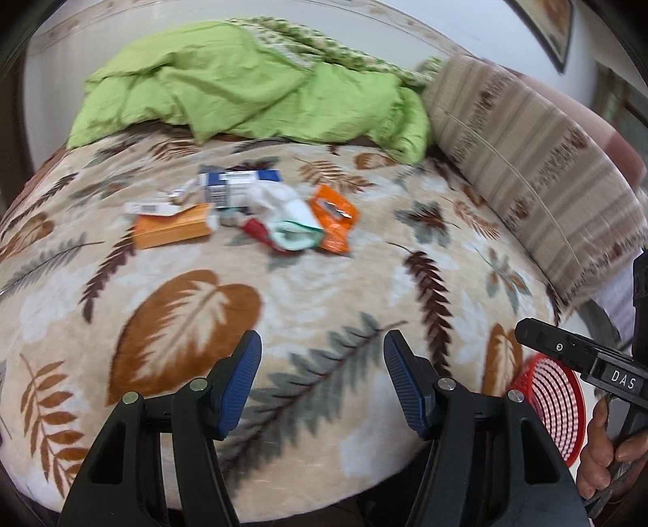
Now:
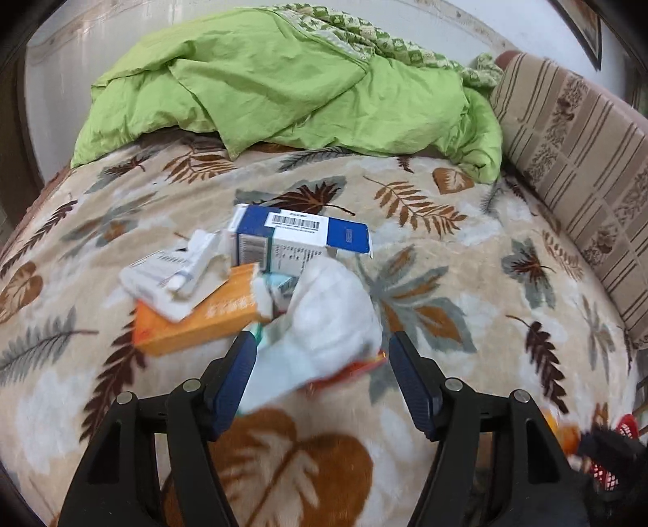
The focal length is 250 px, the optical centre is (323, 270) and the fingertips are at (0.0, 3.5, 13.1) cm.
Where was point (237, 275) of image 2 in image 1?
[199, 206]
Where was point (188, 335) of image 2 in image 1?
[167, 230]
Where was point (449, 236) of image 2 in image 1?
[351, 194]
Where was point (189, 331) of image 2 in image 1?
[168, 227]
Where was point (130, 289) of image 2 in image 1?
[133, 211]
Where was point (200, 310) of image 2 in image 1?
[175, 217]
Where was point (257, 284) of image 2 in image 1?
[209, 213]
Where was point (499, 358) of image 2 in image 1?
[374, 265]
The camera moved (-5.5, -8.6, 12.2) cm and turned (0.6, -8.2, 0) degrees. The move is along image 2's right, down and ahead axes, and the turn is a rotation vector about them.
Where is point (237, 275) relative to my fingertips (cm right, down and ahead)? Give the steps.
In image 1: (199, 206)
Lens distortion: too large to triangulate
Estimated depth ≈ 16.5 cm
Right of the camera ≈ -5.9 cm
Down from the camera ≈ 0.4 cm
Offset = (right, down, depth) - fingertips = (-5.9, 0.4, 16.5) - (0.0, 3.5, 13.1) = (-5.9, -3.1, 3.4) cm
Is that point where the fingertips would close? no
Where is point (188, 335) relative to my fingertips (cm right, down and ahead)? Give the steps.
In image 1: (167, 230)
Lens distortion: too large to triangulate
Estimated depth ≈ 14.3 cm
Right of the camera ≈ -8.8 cm
Down from the camera ≈ 4.3 cm
Offset = (right, down, depth) - fingertips = (-8.8, 4.3, 14.3) - (0.0, 3.5, 13.1) = (-8.8, 0.8, 1.2) cm
Is that point where the fingertips would close? no
